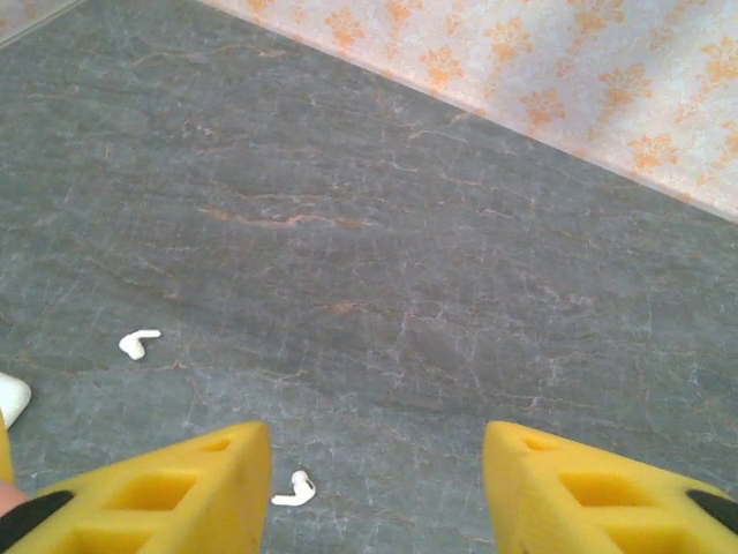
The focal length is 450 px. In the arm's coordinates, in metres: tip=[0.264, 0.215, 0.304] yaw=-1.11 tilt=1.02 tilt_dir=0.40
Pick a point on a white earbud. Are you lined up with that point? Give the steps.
White earbud: pixel (303, 487)
Where the gripper would land, going straight down: (338, 526)
Gap right in the picture ≈ -0.028 m
Gap up in the picture ≈ 0.025 m
Picture right, in the arm's axes = (cos(yaw), sin(yaw)) = (cos(-1.11), sin(-1.11)) = (0.445, -0.896)
Picture up, in the arm's axes = (-sin(yaw), cos(yaw)) = (0.896, 0.445)
Move = gap right × picture right + gap up × picture up = -0.028 × (0.445, -0.896) + 0.025 × (0.896, 0.445) = (0.010, 0.036) m
Target = tip + move = (0.264, 0.215) + (0.010, 0.036) = (0.274, 0.251) m
Length of the move = √(0.010² + 0.036²) = 0.037 m
Lined up (within 0.02 m)? 0.037 ≥ 0.02, so no
